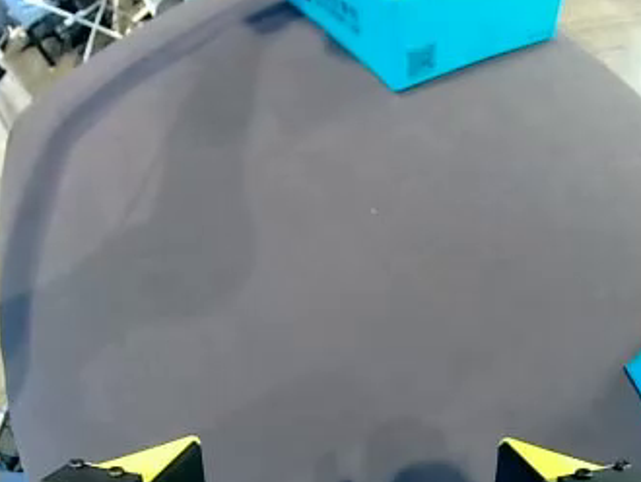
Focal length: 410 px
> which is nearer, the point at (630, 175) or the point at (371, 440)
The point at (371, 440)
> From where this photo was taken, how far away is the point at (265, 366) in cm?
35.9 cm
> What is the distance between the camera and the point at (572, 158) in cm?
40.5 cm
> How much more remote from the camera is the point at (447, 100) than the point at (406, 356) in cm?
13.7 cm
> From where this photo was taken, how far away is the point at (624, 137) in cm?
40.8 cm
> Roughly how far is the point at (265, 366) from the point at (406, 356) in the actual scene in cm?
12.9 cm
